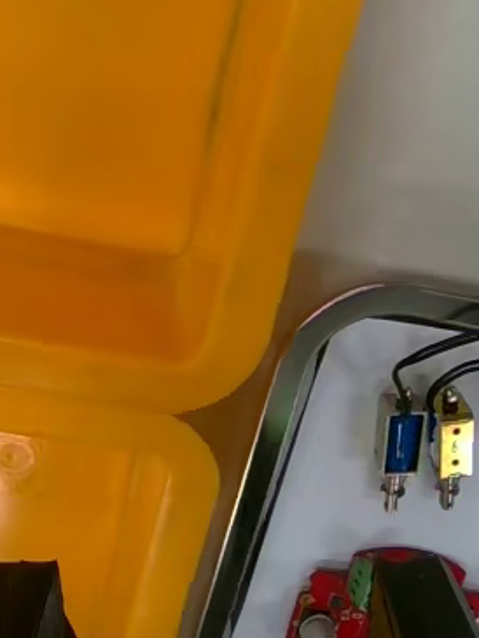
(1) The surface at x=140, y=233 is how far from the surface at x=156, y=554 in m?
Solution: about 0.104m
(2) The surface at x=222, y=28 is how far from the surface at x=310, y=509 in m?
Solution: about 0.195m
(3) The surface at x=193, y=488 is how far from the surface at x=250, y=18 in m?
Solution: about 0.140m
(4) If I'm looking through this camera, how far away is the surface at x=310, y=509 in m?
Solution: about 0.297m
